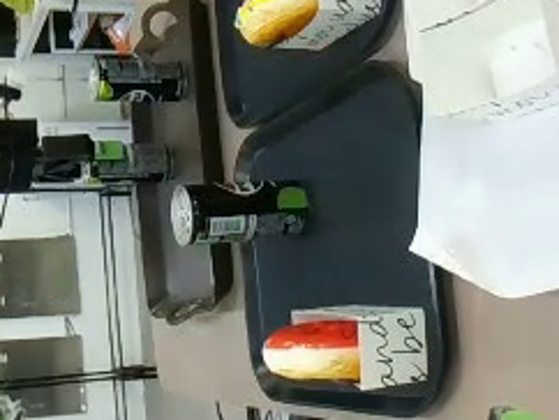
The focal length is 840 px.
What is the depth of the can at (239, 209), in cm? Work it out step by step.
Real span: about 4.4 cm
Edges: (239, 186), (241, 241)
Span in the image = sqrt((241 - 239)^2 + (241 - 186)^2) = 55 px
Depth = focal length * real span / span in the image = 840 * 4.4 / 55 = 67.2 cm
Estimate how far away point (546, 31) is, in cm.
36.6
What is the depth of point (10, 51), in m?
3.925
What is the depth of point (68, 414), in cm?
385.1
